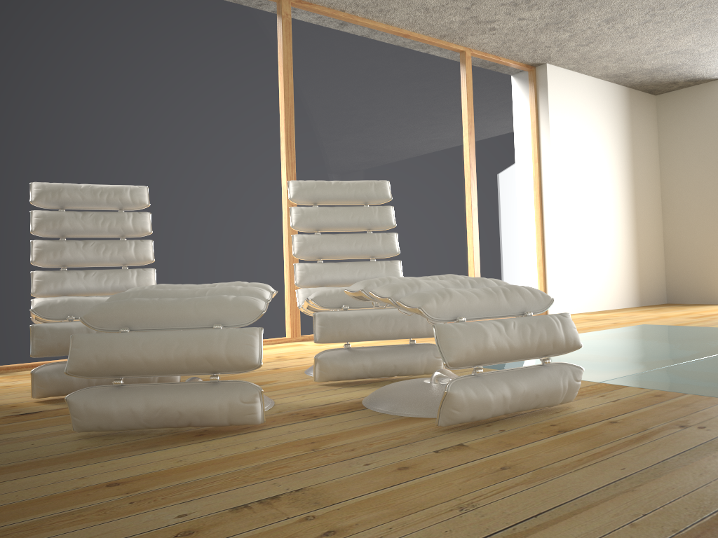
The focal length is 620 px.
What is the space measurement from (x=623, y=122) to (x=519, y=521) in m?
6.61

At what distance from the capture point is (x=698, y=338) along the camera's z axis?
3.75 m

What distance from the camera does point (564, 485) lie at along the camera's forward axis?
50.1 inches

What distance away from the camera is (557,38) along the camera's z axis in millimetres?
5415

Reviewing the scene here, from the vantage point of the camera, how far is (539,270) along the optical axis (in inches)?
238

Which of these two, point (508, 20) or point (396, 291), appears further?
point (508, 20)

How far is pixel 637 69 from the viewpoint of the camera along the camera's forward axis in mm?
6316

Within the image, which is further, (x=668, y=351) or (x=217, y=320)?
(x=668, y=351)

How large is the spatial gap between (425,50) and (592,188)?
7.93 ft

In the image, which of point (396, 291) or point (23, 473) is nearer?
point (23, 473)

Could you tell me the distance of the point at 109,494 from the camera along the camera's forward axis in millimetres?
1311

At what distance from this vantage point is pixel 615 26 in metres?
5.17

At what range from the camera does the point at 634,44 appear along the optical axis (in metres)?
5.61

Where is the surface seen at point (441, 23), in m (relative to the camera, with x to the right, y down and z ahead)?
(0.66, -1.83, 4.99)

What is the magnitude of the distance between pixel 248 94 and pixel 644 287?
197 inches

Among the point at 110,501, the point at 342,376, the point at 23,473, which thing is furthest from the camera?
the point at 342,376

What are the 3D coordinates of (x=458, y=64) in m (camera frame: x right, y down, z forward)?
(0.88, -1.65, 5.50)

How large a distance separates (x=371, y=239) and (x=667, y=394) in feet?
5.18

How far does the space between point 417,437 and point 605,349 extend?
2060 mm

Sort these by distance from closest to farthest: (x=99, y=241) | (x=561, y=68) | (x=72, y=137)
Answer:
(x=99, y=241) < (x=72, y=137) < (x=561, y=68)

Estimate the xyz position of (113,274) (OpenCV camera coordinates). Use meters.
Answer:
(-1.20, 0.12, 3.05)

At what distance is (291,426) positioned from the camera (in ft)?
6.12

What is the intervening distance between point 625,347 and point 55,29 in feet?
12.0
